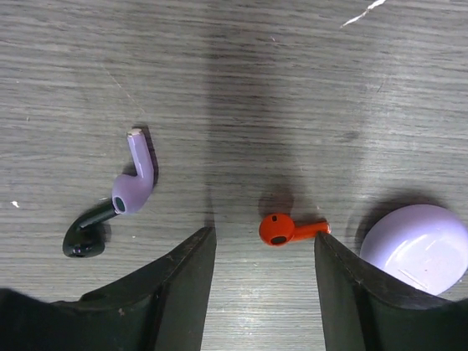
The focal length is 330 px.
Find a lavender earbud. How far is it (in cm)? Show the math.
Position in the image: (131, 191)
Opposite edges: (125, 212), (146, 140)
Apparent size = sqrt((146 - 125)^2 + (212 - 140)^2) = 75 px
True size ≈ 2.8 cm
Depth = focal length * true size / apparent size = 330 * 2.8 / 75 = 12.3 cm
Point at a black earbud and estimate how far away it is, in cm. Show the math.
Position in the image: (84, 237)
Opposite edges: (78, 257), (99, 204)
Apparent size = sqrt((99 - 78)^2 + (257 - 204)^2) = 57 px
True size ≈ 2.4 cm
Depth = focal length * true size / apparent size = 330 * 2.4 / 57 = 13.9 cm
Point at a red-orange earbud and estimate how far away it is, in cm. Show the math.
Position in the image: (278, 230)
Opposite edges: (259, 229), (330, 229)
Apparent size = 330 - 259 = 71 px
True size ≈ 3.3 cm
Depth = focal length * true size / apparent size = 330 * 3.3 / 71 = 15.3 cm
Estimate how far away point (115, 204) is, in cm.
12.3
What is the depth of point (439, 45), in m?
0.115
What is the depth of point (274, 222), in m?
0.142
